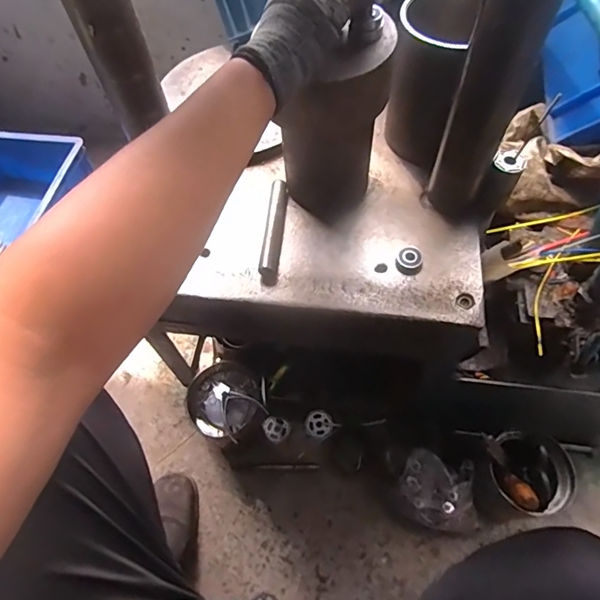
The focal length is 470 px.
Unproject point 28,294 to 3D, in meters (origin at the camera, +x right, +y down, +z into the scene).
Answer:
(-0.142, -0.003, 0.240)

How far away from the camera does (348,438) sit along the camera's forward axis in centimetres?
89.1

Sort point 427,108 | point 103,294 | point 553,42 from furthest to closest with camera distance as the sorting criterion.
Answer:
point 553,42 > point 427,108 > point 103,294

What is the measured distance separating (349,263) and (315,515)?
1.659ft

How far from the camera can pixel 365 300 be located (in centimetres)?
55.5

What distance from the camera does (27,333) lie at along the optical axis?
0.795 ft

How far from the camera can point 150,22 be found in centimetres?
100.7

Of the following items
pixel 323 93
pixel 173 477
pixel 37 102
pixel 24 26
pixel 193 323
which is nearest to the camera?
pixel 323 93

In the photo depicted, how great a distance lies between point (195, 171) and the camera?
0.311m

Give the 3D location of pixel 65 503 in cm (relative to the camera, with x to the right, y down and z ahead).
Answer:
(-23.2, 19.8, 47.3)

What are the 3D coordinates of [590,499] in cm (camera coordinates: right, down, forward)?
(50.1, 33.9, 86.1)

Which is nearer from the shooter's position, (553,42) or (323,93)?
(323,93)

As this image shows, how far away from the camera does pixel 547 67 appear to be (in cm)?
75.9

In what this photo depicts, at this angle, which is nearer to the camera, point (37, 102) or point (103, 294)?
point (103, 294)

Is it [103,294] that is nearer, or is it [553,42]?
[103,294]

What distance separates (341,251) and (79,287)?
0.383 metres

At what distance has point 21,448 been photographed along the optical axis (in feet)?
0.776

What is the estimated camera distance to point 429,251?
582 mm

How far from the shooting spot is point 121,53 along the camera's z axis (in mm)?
459

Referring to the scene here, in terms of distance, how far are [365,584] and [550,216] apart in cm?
65.8

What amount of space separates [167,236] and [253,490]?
69.5 cm

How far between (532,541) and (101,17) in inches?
24.73

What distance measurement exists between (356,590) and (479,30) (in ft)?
2.706
